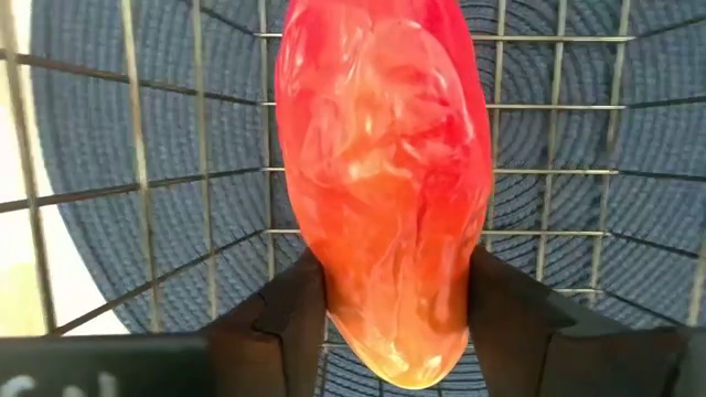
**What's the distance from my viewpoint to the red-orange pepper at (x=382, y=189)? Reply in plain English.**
The distance from the camera to the red-orange pepper at (x=382, y=189) comes out to 3.3 inches.

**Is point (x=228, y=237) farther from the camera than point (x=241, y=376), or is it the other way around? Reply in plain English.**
Comparing how far point (x=228, y=237) and point (x=241, y=376) are from the camera, the farther is point (x=228, y=237).

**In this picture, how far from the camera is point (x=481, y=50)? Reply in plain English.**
Point (x=481, y=50) appears at a camera distance of 6.0 inches.

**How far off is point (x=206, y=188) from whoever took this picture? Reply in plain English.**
Seen from the camera, point (x=206, y=188) lies at a depth of 6.4 inches.

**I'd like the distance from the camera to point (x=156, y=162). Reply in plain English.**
From the viewpoint of this photo, point (x=156, y=162) is 6.5 inches away.

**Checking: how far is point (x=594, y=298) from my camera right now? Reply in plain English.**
Along the camera's viewing axis, point (x=594, y=298) is 6.8 inches out.

